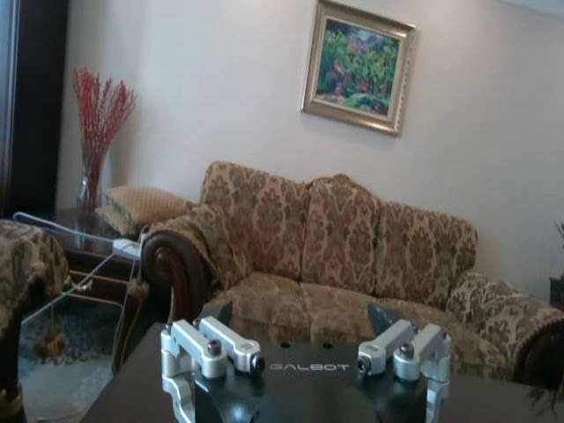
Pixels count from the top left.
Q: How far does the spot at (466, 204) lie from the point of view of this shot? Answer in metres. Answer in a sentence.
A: The camera is separated from the spot at (466, 204) by 2.35 m.
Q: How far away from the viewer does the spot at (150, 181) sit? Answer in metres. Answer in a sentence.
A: The camera sees the spot at (150, 181) at a depth of 2.17 m.
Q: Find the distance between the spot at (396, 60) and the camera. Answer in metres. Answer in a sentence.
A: The spot at (396, 60) sits 2.23 m from the camera.
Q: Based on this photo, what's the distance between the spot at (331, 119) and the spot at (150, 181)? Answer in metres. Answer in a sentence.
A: Going straight from the spot at (331, 119) to the spot at (150, 181) covers 1.44 m.
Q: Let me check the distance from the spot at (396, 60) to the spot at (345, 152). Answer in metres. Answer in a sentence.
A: The distance of the spot at (396, 60) from the spot at (345, 152) is about 0.66 m.
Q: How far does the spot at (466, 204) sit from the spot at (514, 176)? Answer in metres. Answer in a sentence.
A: A string stretched from the spot at (514, 176) to the spot at (466, 204) would measure 0.44 m.
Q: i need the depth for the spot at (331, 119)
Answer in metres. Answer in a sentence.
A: Looking through the camera, the spot at (331, 119) is about 2.25 m away.
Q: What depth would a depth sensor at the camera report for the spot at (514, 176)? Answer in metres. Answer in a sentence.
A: The spot at (514, 176) lies at roughly 2.36 m from the camera.
